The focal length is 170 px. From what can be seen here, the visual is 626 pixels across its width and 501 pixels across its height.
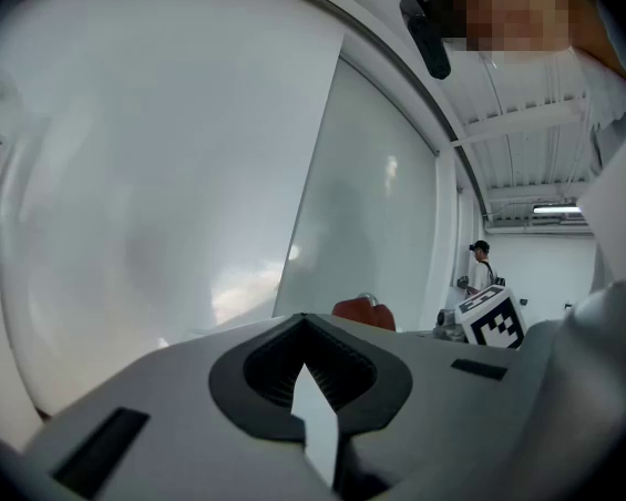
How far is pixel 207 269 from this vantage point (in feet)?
1.321

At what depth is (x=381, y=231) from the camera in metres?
1.031

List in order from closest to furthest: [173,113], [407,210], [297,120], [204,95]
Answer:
[173,113] < [204,95] < [297,120] < [407,210]

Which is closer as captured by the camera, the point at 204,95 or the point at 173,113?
the point at 173,113

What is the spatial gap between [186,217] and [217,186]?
120 mm

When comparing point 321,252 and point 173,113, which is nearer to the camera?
point 173,113

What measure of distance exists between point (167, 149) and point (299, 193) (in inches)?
16.68

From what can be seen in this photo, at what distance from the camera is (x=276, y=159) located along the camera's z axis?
481 mm

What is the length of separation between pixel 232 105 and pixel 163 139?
0.785ft

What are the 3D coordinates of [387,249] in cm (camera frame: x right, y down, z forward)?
(49.5, 0.1, 107.3)

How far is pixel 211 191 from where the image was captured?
0.391 m

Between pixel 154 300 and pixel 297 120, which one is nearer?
pixel 154 300

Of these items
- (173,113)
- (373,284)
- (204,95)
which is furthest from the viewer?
(373,284)

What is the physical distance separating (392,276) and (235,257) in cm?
105.9

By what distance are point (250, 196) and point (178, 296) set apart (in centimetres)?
34.6

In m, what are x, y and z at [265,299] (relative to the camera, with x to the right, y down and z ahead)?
(-0.145, 0.154, 0.496)

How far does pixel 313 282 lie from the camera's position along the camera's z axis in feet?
2.525

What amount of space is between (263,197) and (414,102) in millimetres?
1795

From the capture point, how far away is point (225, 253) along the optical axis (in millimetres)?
425

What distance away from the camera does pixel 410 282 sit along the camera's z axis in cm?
129.7

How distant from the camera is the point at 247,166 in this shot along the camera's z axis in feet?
1.432

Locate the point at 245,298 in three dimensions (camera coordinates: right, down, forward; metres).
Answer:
(-0.196, 0.145, 0.462)

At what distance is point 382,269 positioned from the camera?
1.059 metres
